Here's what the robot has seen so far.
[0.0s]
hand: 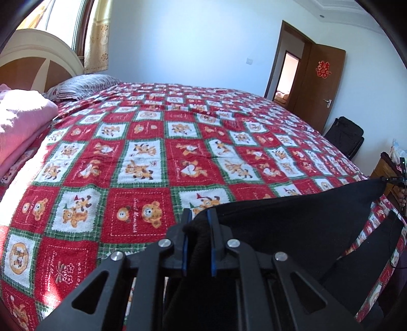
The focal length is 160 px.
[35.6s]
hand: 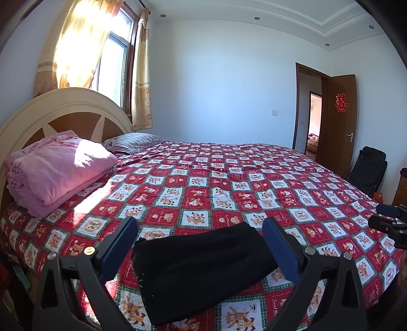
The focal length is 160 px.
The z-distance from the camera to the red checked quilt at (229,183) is 68.9 cm.
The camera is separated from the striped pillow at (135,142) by 121.1 cm.
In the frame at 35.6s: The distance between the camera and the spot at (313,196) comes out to 55.4 cm.
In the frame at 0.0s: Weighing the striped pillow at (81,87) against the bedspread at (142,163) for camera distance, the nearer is the bedspread.
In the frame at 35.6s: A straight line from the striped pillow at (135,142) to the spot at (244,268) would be 122.1 cm long.
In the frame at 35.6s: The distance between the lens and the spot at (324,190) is 60.4 cm.
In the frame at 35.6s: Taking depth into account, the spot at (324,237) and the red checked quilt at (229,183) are 46.0 cm apart.
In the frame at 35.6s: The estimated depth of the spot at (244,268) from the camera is 26.2 cm.
